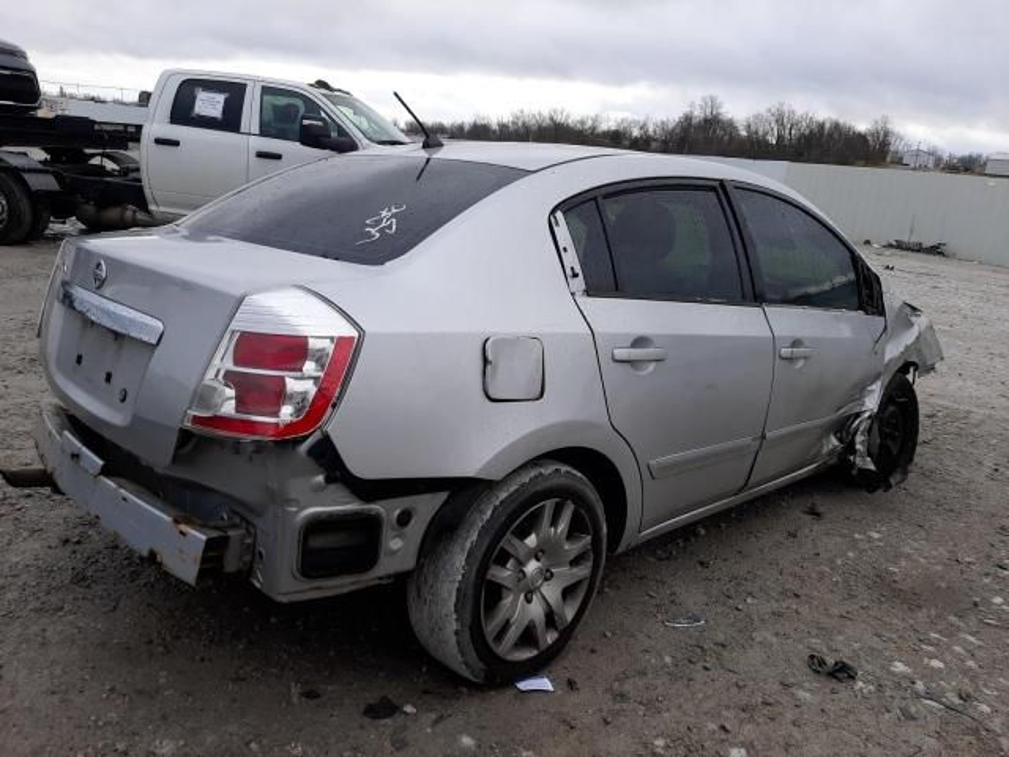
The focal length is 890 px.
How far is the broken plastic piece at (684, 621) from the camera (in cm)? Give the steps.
Opposite edges: (664, 625), (705, 619)
True size ~ 15.3 cm
Size in the image = sqrt((705 - 664)**2 + (625 - 619)**2) = 41 px
Distance from the camera = focal length * true size / size in the image = 890 * 15.3 / 41 = 332.1 cm
